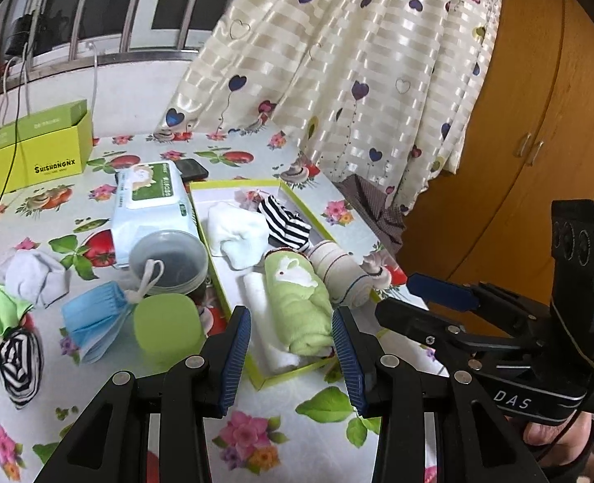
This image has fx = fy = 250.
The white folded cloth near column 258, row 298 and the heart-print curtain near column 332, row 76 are sixty-two centimetres apart.
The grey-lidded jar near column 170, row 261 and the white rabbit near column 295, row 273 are eleven centimetres apart.
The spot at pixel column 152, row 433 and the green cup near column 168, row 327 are nine centimetres apart.
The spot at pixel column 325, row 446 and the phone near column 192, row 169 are forty-four centimetres apart.
